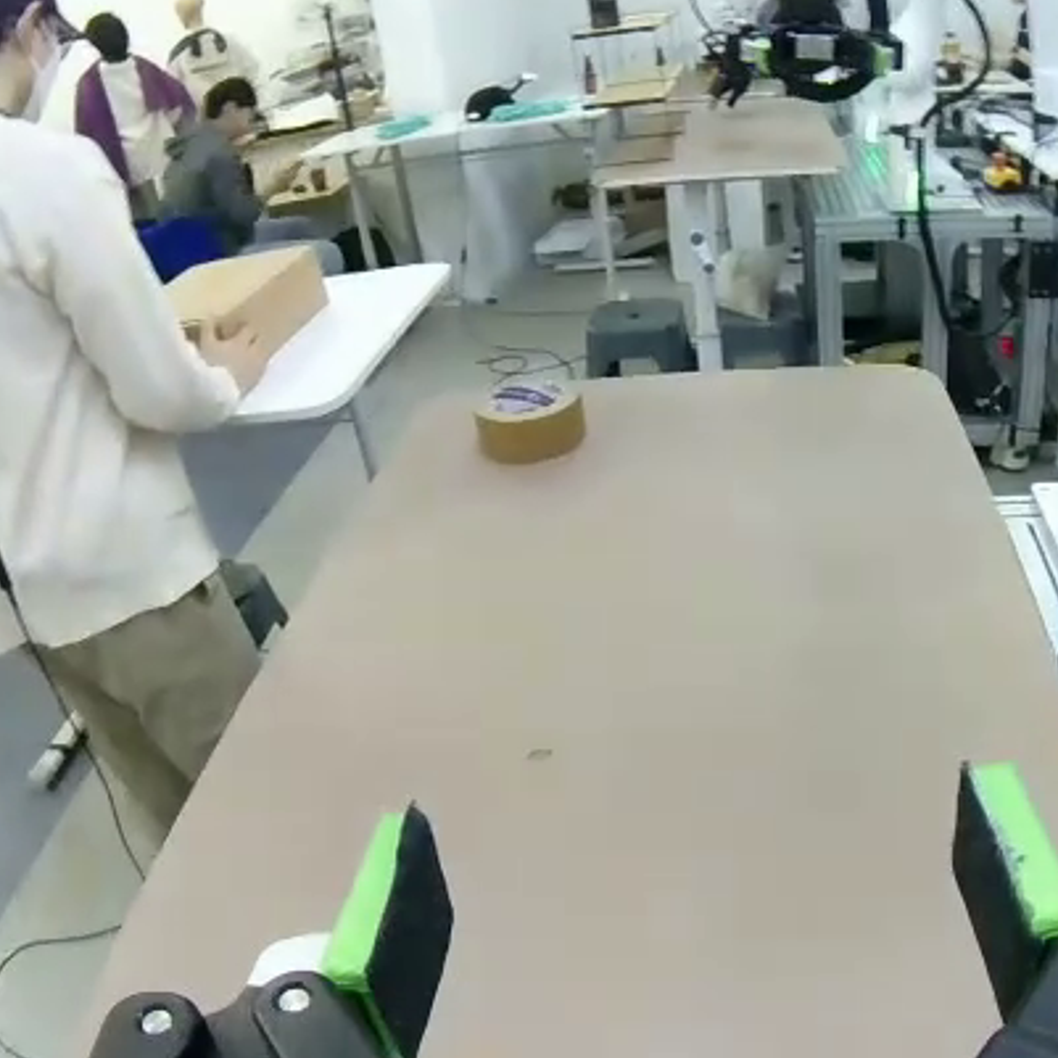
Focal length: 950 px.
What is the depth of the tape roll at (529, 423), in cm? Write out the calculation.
True size ≈ 10.6 cm
Opposite edges: (478, 423), (584, 423)
Apparent size = 584 − 478 = 106 px
Depth = focal length × true size ÷ apparent size = 950 × 10.6 ÷ 106 = 95.0 cm
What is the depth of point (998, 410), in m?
2.427
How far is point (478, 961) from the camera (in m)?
0.482
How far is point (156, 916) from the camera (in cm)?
51.3
